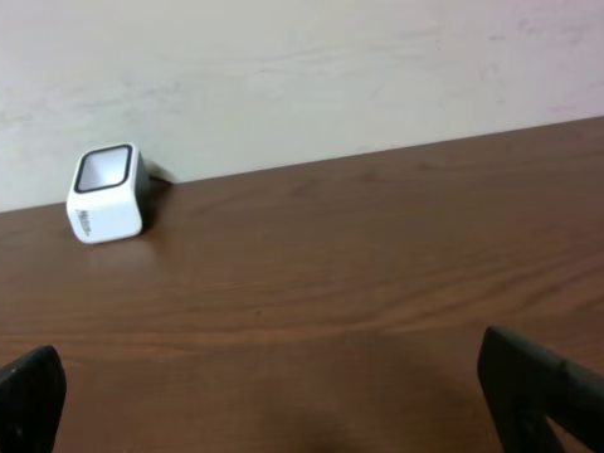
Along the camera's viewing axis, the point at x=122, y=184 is 47.3 cm out.
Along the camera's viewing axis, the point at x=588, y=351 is 28.7 cm out.
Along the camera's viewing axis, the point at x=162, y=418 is 27.3 cm out.
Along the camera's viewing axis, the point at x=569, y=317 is 31.2 cm out.
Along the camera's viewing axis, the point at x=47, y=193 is 61.5 cm out.
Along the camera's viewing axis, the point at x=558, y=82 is 57.1 cm out.
